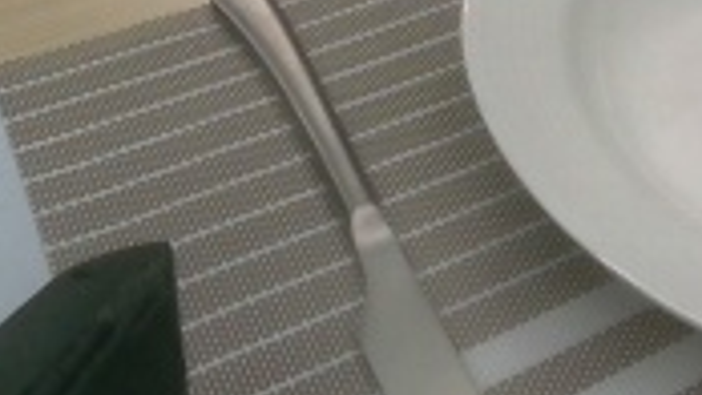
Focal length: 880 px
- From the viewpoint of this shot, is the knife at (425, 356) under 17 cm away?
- no
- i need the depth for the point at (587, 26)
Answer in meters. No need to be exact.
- around 0.25 m
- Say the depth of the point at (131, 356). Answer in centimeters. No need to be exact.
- around 8 cm
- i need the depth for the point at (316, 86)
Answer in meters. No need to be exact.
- around 0.26 m
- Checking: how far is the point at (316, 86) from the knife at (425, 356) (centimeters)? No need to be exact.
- around 9 cm
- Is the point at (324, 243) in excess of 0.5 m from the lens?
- no
